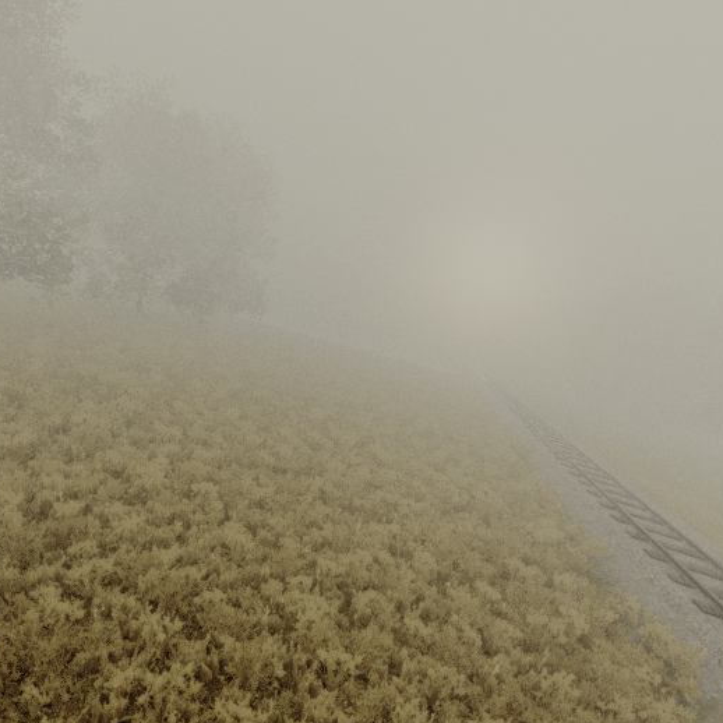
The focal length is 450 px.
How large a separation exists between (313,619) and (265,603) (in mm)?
950

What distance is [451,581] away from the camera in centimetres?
913

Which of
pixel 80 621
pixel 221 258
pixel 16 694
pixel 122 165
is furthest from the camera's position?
pixel 221 258

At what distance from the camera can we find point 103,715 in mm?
4424

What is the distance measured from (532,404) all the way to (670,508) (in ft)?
95.6

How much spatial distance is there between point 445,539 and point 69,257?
874 inches

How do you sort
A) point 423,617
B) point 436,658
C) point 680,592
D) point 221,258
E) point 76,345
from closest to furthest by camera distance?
point 436,658 < point 423,617 < point 680,592 < point 76,345 < point 221,258

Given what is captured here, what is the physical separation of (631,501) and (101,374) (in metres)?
20.3

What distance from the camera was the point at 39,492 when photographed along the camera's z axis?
315 inches

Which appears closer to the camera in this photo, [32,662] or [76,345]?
[32,662]

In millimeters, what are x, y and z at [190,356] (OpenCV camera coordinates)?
(-9069, -191, 23188)

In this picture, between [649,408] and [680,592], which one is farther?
[649,408]

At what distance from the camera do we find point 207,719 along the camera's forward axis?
4.70m

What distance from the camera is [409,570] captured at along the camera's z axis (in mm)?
8578

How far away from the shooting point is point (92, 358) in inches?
688

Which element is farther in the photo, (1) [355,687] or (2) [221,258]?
(2) [221,258]

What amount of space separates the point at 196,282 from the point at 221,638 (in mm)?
30341

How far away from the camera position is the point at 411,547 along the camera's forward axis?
9.85 metres

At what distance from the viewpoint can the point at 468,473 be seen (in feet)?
54.7

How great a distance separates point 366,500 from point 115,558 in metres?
6.08

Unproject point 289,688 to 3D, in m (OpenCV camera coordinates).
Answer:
(-0.96, 4.37, 5.62)

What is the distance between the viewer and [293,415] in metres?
17.5
